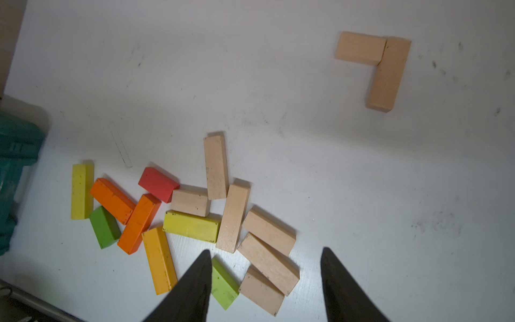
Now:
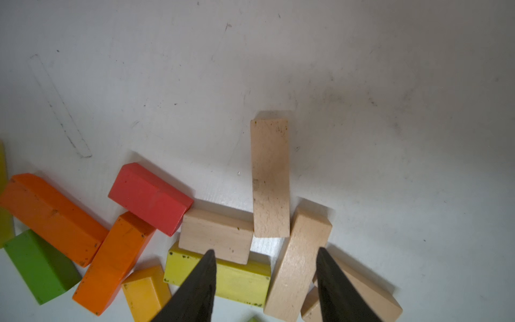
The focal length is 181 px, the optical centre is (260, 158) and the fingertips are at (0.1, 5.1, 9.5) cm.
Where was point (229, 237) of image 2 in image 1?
[195, 200]
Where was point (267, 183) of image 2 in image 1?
[213, 169]
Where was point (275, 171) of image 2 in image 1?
[216, 162]
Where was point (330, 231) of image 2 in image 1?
[249, 193]
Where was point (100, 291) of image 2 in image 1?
[131, 238]
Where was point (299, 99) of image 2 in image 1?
[229, 125]
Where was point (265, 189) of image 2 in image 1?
[212, 172]
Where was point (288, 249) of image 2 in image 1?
[226, 205]
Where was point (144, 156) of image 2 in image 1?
[156, 164]
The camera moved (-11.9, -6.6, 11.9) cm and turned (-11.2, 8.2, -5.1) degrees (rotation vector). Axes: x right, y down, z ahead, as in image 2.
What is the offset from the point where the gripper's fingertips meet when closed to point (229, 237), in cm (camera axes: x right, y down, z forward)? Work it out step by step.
Match in image 1: (195, 200)
Lens distortion: small
With the camera's turn undone = (195, 200) rotated by (11.2, -8.2, 5.1) degrees = (164, 158)
Shift in y = 158 − 237 = -79 px
Pixels from centre = 158 − 158 = 0 px
Depth = (focal length × move down − pixels from centre × move ahead) ÷ shift = (181 × (-6.6) − 0 × 11.9) ÷ (-79) = (-1194.6 − 0) ÷ (-79) = -1194.6 ÷ (-79) = 15.1 cm
Right of the camera ≈ -2.6 cm
Down from the camera ≈ 6.1 cm
Offset = (right, down, depth) − fingertips = (-2.6, 6.1, 15.1) − (0.1, 5.1, 9.5) = (-2.7, 1.0, 5.6) cm
Would the fingertips close on that exact spot? no
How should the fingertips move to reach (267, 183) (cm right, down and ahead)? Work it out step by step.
Match in image 1: (213, 169)
Lens distortion: small
With the camera's turn undone = (213, 169) rotated by (11.2, -8.2, 5.1) degrees = (184, 127)
Shift in x = 184 − 267 = -83 px
Pixels from centre = 184 − 260 = -76 px
Depth = (focal length × move right − pixels from centre × move ahead) ÷ shift = (181 × (-11.9) − (-76) × 11.9) ÷ (-83) = (-2153.9 − (-904.4)) ÷ (-83) = -1249.5 ÷ (-83) = 15.1 cm
Right of the camera ≈ 0.6 cm
Down from the camera ≈ 1.9 cm
Offset = (right, down, depth) − fingertips = (0.6, 1.9, 15.1) − (0.1, 5.1, 9.5) = (0.5, -3.2, 5.6) cm
Would the fingertips close on that exact spot? no
